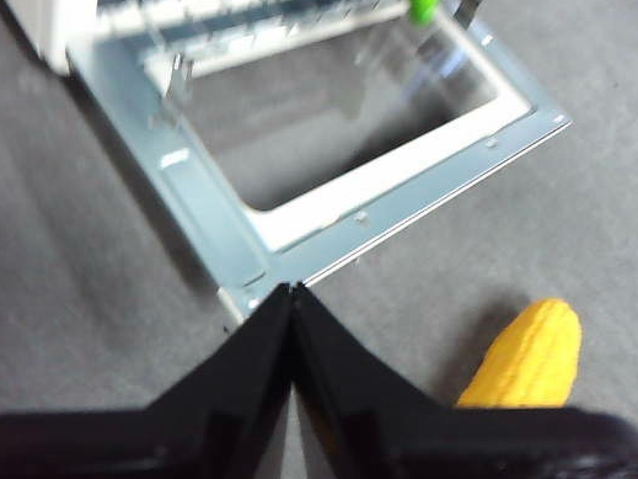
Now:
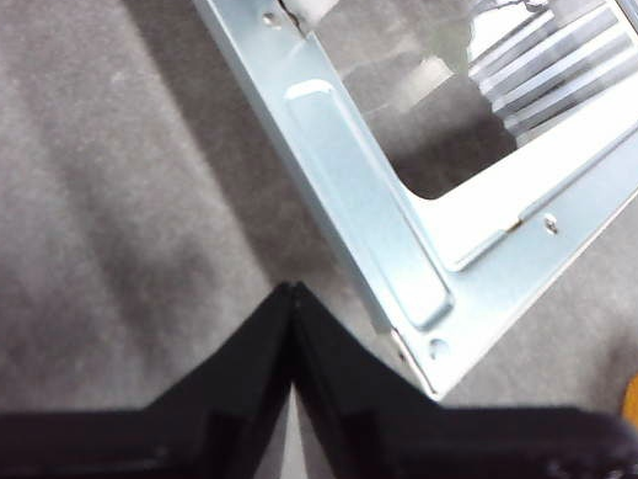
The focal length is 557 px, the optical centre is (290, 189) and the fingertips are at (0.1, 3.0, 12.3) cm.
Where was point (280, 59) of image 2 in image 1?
[158, 145]
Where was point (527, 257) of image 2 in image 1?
[337, 242]
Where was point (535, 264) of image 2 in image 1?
[343, 245]
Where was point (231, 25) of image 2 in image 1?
[127, 131]
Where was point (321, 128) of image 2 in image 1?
[183, 180]
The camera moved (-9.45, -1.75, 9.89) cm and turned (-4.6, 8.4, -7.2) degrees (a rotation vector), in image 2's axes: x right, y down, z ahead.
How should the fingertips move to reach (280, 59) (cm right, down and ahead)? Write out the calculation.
Same point in image 1: (158, 145)
Lens distortion: small
Without the rotation = (158, 145) rotated by (4.6, -8.4, 7.2) degrees = (76, 74)
Parallax in x = 76 - 280 = -204 px
Pixels from centre = 76 - 290 = -214 px
Depth = (focal length · move right - pixels from centre · move ahead) / parallax = (557 · (-9.45) - (-214) · 9.89) / (-204) = (-5263.65 - (-2116.46)) / (-204) = -3147.19 / (-204) = 15.4 cm
Right of the camera = (x - centre x) · depth / focal length = (280 - 290) · 15.4 / 557 = -0.3 cm
Down from the camera = (y - centre y) · depth / focal length = (59 - 189) · 15.4 / 557 = -3.6 cm
From the fingertips = (right, down, depth) - fingertips = (-0.3, -3.6, 15.4) - (0.1, 3.0, 12.3) = (-0.4, -6.6, 3.1) cm
Between the fingers? no
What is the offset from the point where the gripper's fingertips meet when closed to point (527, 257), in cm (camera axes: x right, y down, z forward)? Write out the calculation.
Same point in image 1: (337, 242)
Lens distortion: small
Without the rotation = (337, 242) rotated by (4.6, -8.4, 7.2) degrees = (251, 197)
Parallax in x = 251 - 527 = -276 px
Pixels from centre = 251 - 290 = -39 px
Depth = (focal length · move right - pixels from centre · move ahead) / parallax = (557 · (-9.45) - (-39) · 9.89) / (-276) = (-5263.65 - (-385.71)) / (-276) = -4877.94 / (-276) = 17.7 cm
Right of the camera = (x - centre x) · depth / focal length = (527 - 290) · 17.7 / 557 = 7.5 cm
Down from the camera = (y - centre y) · depth / focal length = (257 - 189) · 17.7 / 557 = 2.2 cm
From the fingertips = (right, down, depth) - fingertips = (7.5, 2.2, 17.7) - (0.1, 3.0, 12.3) = (7.4, -0.8, 5.4) cm
Between the fingers? no
